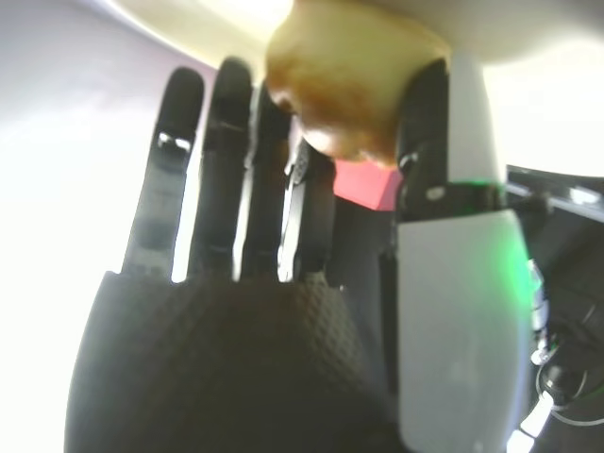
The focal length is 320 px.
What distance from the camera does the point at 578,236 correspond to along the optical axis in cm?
84.1

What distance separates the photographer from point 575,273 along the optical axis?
2.785 feet

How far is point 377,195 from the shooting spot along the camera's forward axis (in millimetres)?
391

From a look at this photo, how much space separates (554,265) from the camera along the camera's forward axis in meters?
0.867
